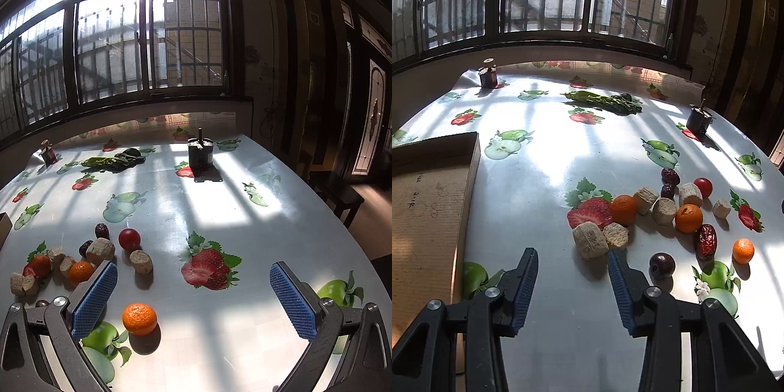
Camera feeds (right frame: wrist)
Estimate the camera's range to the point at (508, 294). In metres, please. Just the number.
0.071
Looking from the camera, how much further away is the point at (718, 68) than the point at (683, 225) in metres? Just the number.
0.837
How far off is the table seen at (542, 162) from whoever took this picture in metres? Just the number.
0.281
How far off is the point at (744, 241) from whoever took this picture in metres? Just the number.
0.198
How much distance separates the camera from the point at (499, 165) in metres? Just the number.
0.269
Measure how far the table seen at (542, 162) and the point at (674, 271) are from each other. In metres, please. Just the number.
0.221
